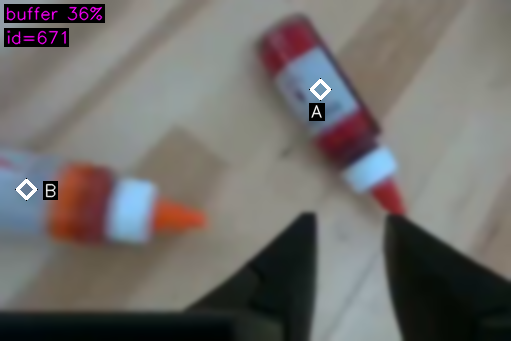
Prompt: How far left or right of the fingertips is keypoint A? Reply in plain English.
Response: In the left-right direction, keypoint A is displaced from the claw by 0.3 inches to the left.

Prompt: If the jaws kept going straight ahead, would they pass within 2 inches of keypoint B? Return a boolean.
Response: False

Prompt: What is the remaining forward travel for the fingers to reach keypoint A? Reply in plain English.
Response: For the fingertips to be even with keypoint A, the arm must advance 4.3 inches.

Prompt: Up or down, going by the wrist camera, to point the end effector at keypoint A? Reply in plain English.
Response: To be aimed dead at keypoint A, I should move in my camera view up.

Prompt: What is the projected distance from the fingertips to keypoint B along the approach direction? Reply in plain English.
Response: Looking down the gripper's axis, the fingertips are behind keypoint B by 2.1 inches.

